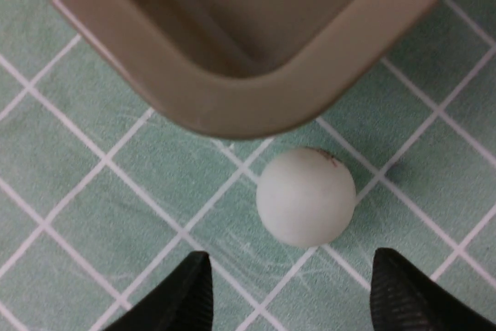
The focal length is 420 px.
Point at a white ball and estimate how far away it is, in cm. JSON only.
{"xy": [307, 193], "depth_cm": 15.0}
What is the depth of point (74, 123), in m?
0.185
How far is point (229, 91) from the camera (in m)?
0.097
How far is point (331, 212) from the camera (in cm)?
15.1
